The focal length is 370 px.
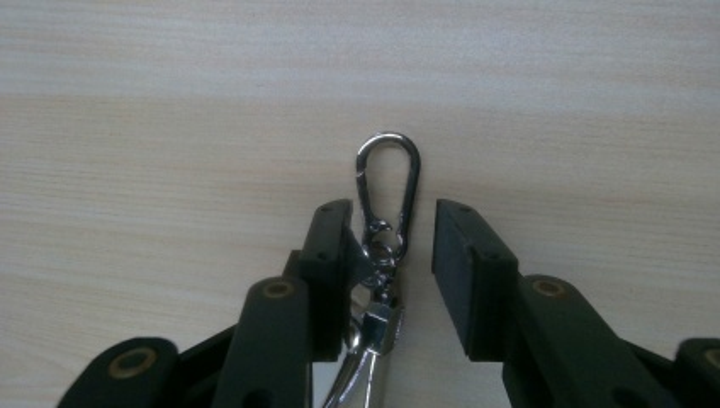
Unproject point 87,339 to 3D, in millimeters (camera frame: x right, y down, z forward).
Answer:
(-123, 61, 166)

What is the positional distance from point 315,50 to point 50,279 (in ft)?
0.508

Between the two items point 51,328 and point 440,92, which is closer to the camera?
point 440,92

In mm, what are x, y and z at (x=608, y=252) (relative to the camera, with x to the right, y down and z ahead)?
(82, 15, 120)

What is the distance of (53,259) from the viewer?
0.528ft

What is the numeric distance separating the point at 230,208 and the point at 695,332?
0.544ft

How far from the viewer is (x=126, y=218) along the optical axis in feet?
0.494

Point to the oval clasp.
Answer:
[388,174]

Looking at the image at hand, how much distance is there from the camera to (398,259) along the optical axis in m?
0.130

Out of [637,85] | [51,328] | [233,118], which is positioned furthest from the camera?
[51,328]

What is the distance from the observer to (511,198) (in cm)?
12.3

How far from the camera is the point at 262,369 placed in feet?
0.171

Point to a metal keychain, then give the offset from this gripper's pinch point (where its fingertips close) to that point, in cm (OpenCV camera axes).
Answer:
(386, 254), offset (0.1, 0.9, 1.9)

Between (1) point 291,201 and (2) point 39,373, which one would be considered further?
(2) point 39,373

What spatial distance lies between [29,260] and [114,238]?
47 mm

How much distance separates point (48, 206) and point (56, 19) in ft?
0.247

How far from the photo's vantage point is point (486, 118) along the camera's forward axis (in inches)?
4.70

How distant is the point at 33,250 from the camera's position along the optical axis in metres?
0.162

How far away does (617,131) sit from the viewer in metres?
0.113
